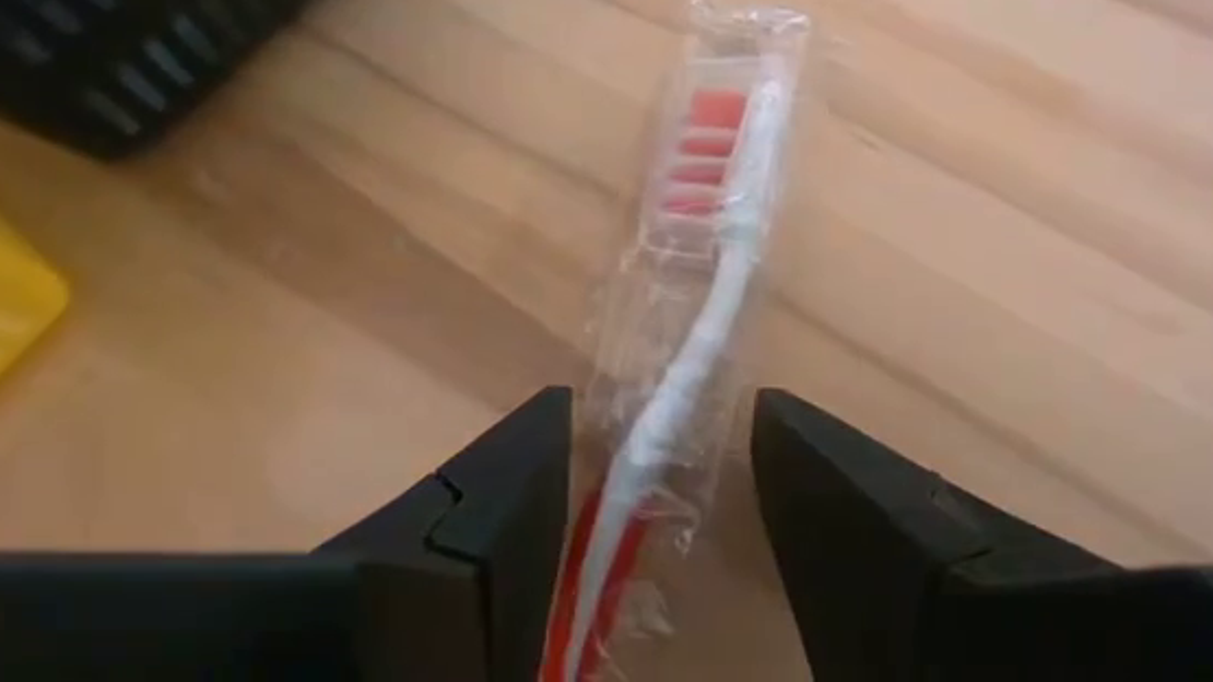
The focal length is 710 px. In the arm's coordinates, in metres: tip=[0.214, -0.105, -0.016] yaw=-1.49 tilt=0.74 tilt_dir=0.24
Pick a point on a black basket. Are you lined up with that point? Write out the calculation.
Black basket: at (99, 1)
Going straight down, the gripper lands at: (680, 413)
Offset right in the image ≈ -0.087 m
Offset up in the image ≈ 0.059 m
Image right, in the arm's axes = (cos(yaw), sin(yaw)) = (cos(-1.49), sin(-1.49)) = (0.081, -0.997)
Image up, in the arm's axes = (-sin(yaw), cos(yaw)) = (0.997, 0.081)
Move = offset right × image right + offset up × image up = -0.087 × (0.081, -0.997) + 0.059 × (0.997, 0.081) = (0.052, 0.092) m
Target = tip + move = (0.214, -0.105) + (0.052, 0.092) = (0.266, -0.013) m
Distance to move = √(0.052² + 0.092²) = 0.106 m
Lined up (within 0.02 m)? 0.106 ≥ 0.02, so no
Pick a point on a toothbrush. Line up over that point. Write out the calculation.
Toothbrush: at (715, 182)
Going straight down, the gripper lands at: (680, 413)
Offset right in the image ≈ 0.007 m
Offset up in the image ≈ 0.040 m
Image right, in the arm's axes = (cos(yaw), sin(yaw)) = (cos(-1.49), sin(-1.49)) = (0.081, -0.997)
Image up, in the arm's axes = (-sin(yaw), cos(yaw)) = (0.997, 0.081)
Move = offset right × image right + offset up × image up = 0.007 × (0.081, -0.997) + 0.040 × (0.997, 0.081) = (0.040, -0.004) m
Target = tip + move = (0.214, -0.105) + (0.040, -0.004) = (0.254, -0.109) m
Distance to move = √(0.040² + (-0.004)²) = 0.040 m
Lined up before the move (within 0.02 m)? 0.040 ≥ 0.02, so no
